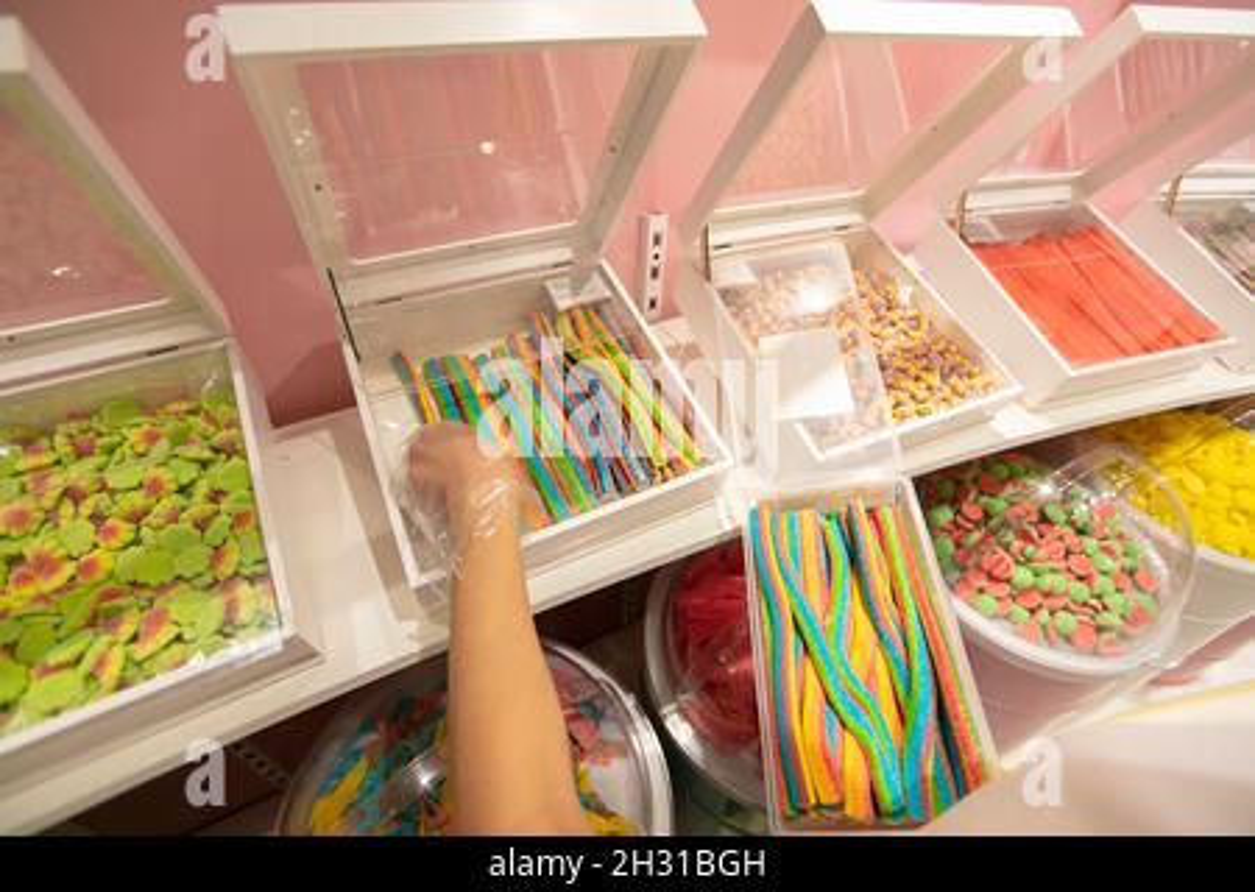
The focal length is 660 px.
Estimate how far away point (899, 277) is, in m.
0.668
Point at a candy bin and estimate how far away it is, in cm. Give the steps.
Location: (414, 759)
Opposite edges: (294, 779), (659, 745)
Size in the image = √((659 - 294)² + (779 - 745)²) = 367 px
Physical size ≈ 29.0 cm
Distance from the camera = focal length × physical size / size in the image = 660 × 29.0 / 367 = 52.2 cm
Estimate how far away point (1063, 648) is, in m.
0.583
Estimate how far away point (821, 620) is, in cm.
49.0
